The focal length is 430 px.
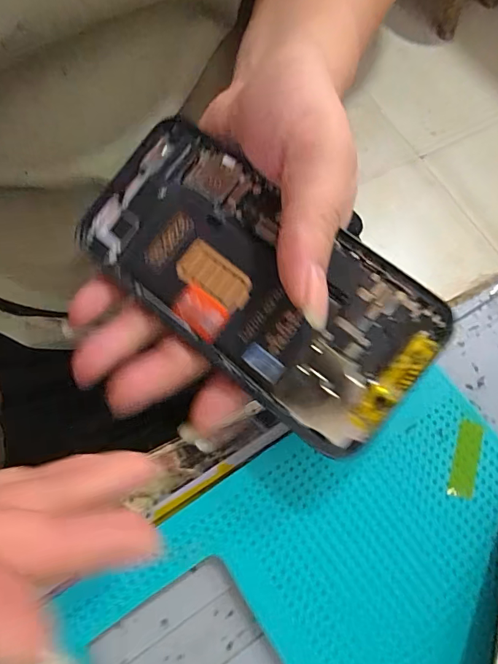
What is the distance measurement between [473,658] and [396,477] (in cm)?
6.7

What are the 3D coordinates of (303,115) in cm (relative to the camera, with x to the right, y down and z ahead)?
(1.9, -7.6, 15.4)

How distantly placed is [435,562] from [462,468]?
0.126 feet

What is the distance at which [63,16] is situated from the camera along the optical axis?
222 mm

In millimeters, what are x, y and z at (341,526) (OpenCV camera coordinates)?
(37, 78, 170)

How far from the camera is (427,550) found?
167mm

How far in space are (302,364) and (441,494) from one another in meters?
0.080

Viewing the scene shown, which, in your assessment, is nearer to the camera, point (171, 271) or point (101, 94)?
point (171, 271)

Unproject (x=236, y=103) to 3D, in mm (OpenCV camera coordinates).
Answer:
(-5, -97, 187)

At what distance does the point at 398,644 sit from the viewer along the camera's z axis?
0.512ft

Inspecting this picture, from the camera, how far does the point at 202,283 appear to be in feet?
0.570

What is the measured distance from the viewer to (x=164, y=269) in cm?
17.8

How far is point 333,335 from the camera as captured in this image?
0.537 feet

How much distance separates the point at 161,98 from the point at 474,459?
270mm

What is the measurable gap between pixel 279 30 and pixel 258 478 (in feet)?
0.682

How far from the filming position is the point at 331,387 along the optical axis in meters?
0.160

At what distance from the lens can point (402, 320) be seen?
0.534 feet

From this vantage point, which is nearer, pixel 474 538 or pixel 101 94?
pixel 474 538

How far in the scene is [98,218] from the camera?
18.7 centimetres

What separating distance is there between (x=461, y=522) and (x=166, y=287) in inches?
5.97

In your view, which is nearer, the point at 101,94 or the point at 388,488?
the point at 388,488
